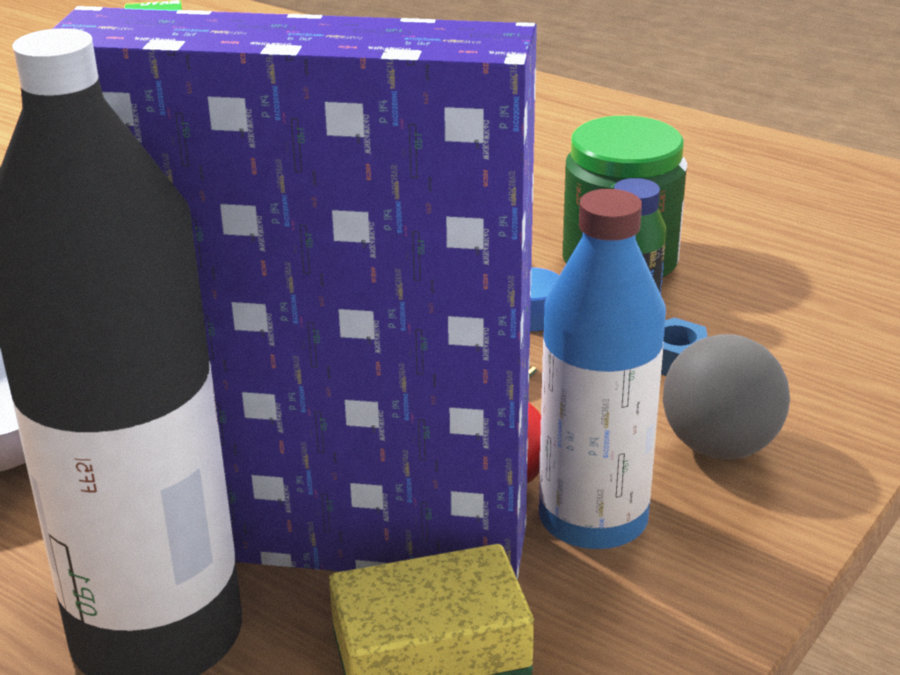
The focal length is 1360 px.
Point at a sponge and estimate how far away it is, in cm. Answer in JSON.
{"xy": [433, 616], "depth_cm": 64.4}
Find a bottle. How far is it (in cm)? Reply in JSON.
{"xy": [600, 381], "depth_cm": 68.2}
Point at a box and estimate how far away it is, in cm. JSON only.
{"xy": [350, 265], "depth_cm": 62.4}
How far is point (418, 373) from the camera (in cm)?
65.1
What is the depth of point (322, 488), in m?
0.698
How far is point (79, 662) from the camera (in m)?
0.667
